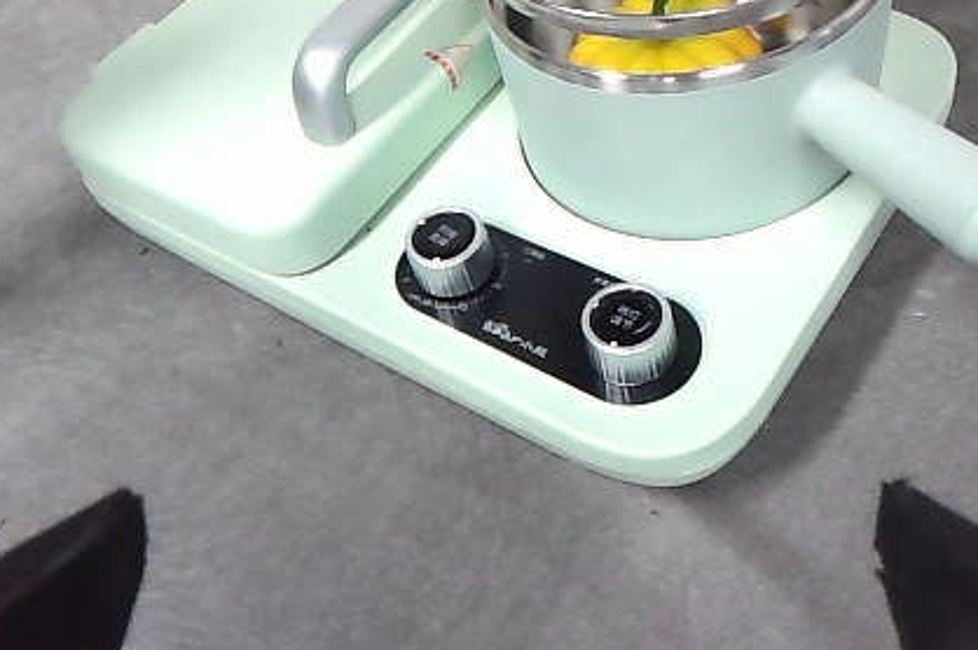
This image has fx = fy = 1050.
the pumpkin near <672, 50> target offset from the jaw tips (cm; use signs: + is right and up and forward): [+5.5, +1.1, +26.0]
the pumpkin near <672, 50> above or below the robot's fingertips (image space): above
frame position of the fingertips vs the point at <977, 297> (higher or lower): lower
